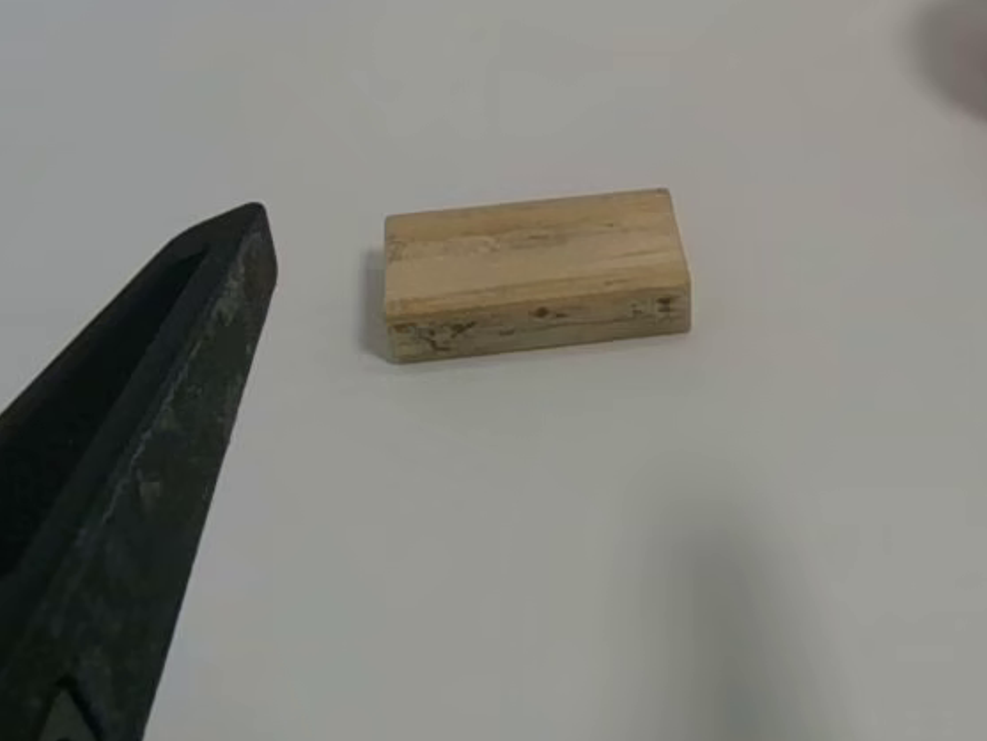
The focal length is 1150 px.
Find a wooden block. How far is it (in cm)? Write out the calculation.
Location: (521, 275)
Endpoints: (384, 290), (684, 260)
Apparent size = sqrt((684 - 384)**2 + (290 - 260)**2) = 301 px
Real size ~ 6.0 cm
Distance from the camera = focal length * real size / apparent size = 1150 * 6.0 / 301 = 22.9 cm
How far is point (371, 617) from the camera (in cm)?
19.6
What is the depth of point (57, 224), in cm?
26.9
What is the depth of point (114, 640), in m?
0.080
